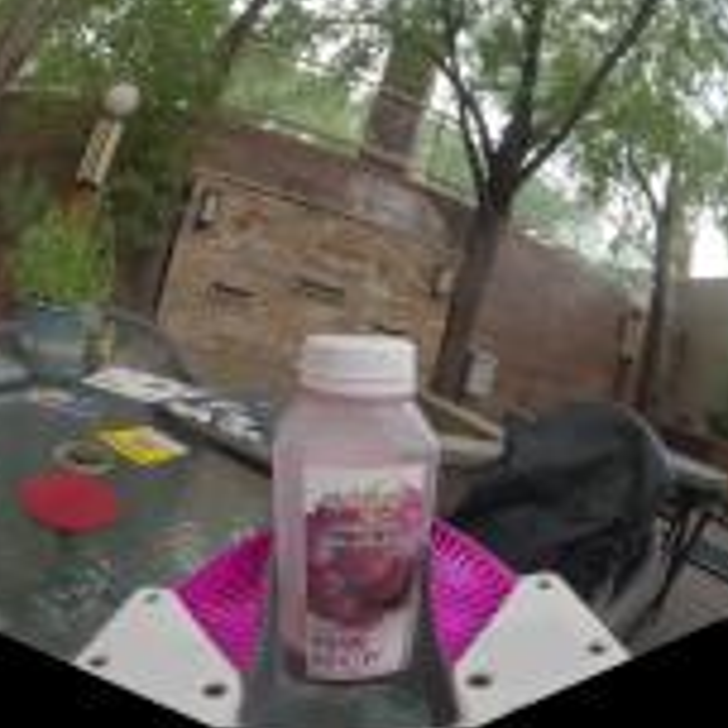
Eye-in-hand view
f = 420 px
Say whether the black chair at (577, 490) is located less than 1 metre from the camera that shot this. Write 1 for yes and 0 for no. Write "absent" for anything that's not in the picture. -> 1
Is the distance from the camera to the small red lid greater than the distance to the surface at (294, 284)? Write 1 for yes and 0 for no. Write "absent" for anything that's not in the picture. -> 0
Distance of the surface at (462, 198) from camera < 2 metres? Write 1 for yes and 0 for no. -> 0
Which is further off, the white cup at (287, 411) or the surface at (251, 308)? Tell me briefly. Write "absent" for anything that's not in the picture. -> absent
